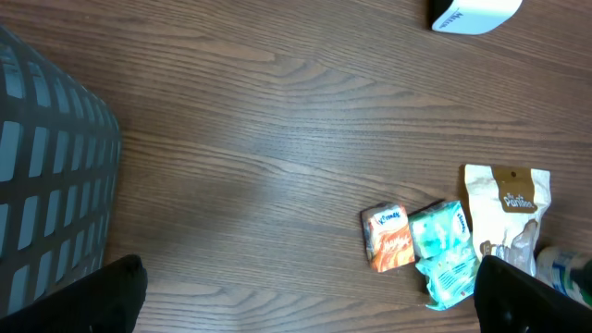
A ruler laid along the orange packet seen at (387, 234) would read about 7.8 centimetres.
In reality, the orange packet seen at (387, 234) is 5.5 centimetres wide.
